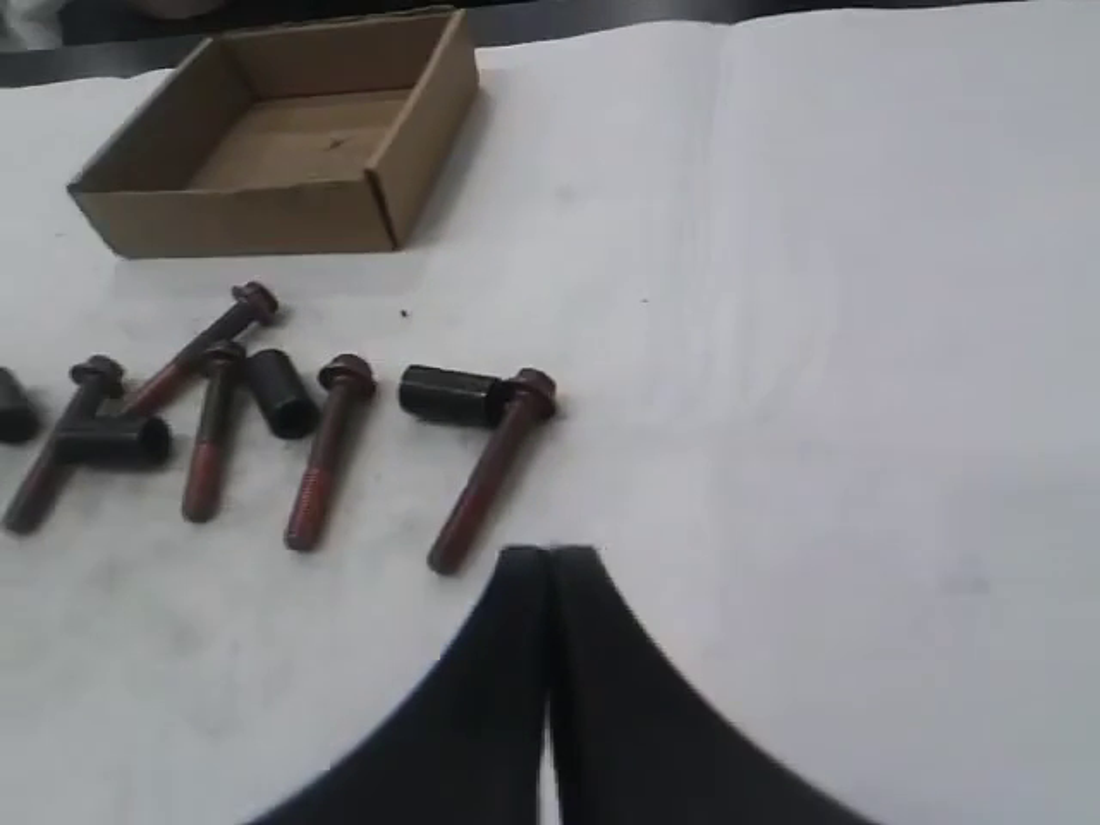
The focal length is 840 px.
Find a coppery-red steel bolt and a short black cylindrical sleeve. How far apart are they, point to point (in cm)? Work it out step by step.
Coppery-red steel bolt: pixel (490, 473), depth ≈ 26.3 cm
Short black cylindrical sleeve: pixel (449, 392), depth ≈ 28.2 cm
Gap in the image plane ≈ 2.9 cm
Depth gap = 28.2 - 26.3 = 1.9 cm
Straight-line distance = sqrt(gap in the image plane^2 + depth gap^2) = sqrt(2.9^2 + 1.9^2) = 3.5 cm
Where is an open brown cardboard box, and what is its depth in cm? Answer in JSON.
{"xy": [226, 217], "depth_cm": 36.9}
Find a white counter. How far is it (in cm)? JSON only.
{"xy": [860, 258], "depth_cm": 31.7}
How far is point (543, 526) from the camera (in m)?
0.255
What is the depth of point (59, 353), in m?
0.357
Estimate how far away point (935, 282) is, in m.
0.302
